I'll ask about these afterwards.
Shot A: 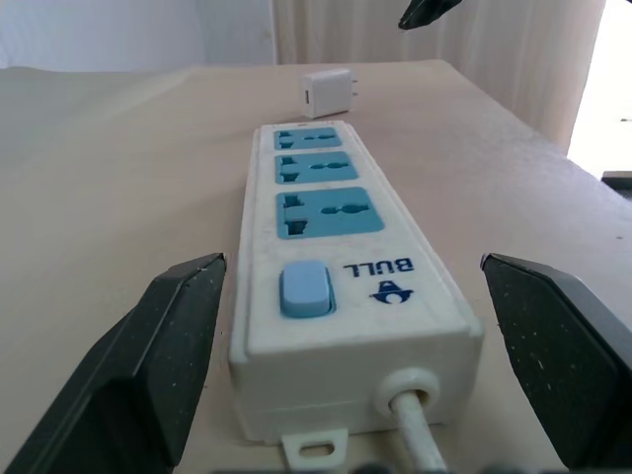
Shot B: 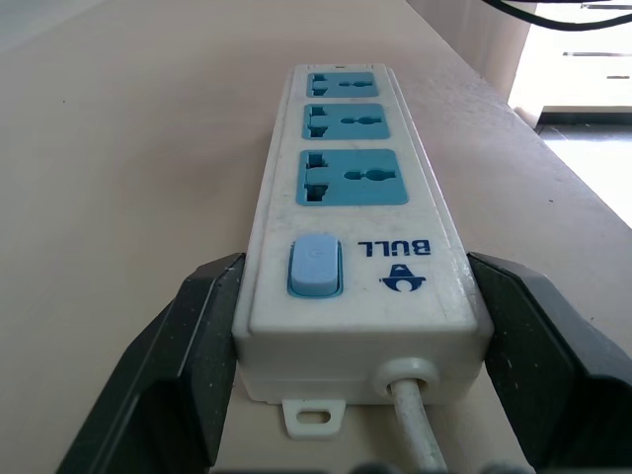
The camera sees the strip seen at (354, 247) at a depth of 10.1 centimetres.
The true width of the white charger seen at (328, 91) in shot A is 5.0 centimetres.
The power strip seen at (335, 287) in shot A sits 10.0 centimetres from the camera.
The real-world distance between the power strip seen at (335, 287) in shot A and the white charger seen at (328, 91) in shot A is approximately 28.4 centimetres.
